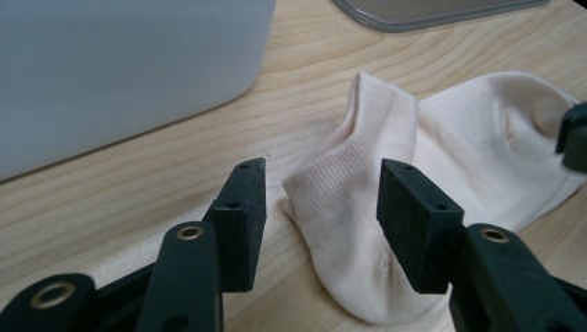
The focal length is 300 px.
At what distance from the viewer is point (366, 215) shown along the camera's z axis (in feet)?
0.34

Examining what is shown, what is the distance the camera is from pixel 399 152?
0.396 ft

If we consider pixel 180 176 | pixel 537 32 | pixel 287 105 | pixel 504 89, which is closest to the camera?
pixel 180 176

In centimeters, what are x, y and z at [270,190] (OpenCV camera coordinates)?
(-0.9, 1.1, 13.0)

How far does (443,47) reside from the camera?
23.3 centimetres

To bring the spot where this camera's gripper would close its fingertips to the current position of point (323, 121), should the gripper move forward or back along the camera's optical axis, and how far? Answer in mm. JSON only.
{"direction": "forward", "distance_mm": 47}

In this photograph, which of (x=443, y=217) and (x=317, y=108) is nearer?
(x=443, y=217)

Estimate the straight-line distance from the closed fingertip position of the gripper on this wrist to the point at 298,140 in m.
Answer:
0.04

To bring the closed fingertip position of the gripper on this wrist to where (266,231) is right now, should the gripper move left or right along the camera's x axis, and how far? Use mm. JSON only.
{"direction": "left", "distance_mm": 21}

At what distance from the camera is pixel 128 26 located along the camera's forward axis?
3.38 inches

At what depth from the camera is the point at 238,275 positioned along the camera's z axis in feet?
0.25

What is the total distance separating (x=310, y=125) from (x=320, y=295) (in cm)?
8.4

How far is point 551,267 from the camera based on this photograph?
142 mm

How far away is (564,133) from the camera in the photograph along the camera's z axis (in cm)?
12.5

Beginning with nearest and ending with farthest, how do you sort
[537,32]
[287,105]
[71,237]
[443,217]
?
[443,217], [71,237], [287,105], [537,32]

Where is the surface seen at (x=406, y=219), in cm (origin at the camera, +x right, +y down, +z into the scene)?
(2.9, 1.4, 7.7)

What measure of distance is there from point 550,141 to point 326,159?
6.53 inches

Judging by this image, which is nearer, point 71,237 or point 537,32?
point 71,237

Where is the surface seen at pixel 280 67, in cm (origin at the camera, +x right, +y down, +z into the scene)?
(-0.7, -5.8, 17.5)

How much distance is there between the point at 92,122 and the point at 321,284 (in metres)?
0.10

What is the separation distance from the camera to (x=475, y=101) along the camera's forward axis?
0.600 ft

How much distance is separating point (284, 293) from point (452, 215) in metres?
0.07

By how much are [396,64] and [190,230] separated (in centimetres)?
18.7

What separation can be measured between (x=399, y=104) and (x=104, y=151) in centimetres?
12.0

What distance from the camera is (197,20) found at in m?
0.10

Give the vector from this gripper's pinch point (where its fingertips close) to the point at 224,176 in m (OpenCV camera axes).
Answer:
(-0.040, -0.002, 0.016)

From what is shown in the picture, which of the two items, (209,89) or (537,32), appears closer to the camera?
(209,89)
